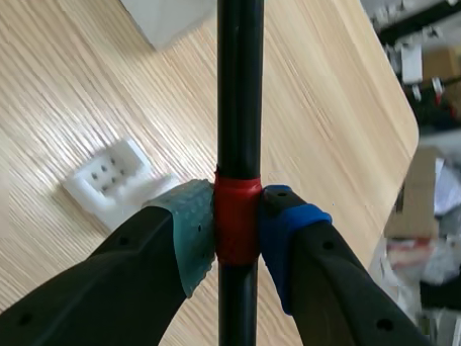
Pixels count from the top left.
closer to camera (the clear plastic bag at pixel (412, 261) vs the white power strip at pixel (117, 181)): the white power strip
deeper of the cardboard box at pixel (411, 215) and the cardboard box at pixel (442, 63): the cardboard box at pixel (442, 63)
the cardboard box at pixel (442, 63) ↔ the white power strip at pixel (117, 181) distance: 2.393 m
